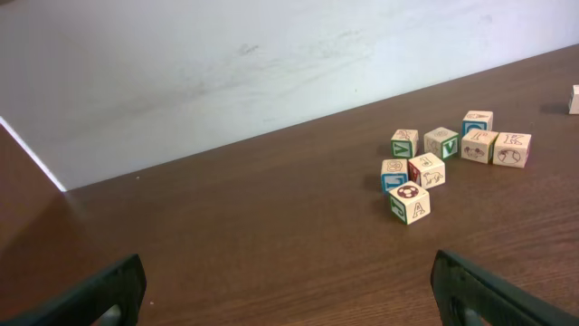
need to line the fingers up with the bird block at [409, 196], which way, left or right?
Right.
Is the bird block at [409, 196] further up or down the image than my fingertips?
Up.
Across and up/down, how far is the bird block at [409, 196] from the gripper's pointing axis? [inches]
5.0 in right, 3.7 in down.
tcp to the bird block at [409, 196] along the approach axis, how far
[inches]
7.6 in.
